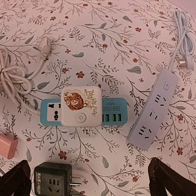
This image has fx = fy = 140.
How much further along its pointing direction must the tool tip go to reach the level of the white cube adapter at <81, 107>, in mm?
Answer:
99
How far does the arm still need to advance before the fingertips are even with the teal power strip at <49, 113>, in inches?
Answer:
5.8
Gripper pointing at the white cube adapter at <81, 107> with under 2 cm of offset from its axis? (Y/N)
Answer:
Y
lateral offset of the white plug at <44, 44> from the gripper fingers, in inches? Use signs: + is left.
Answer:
3.8
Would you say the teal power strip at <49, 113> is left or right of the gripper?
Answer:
left
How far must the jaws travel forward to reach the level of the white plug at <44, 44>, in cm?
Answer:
24.7
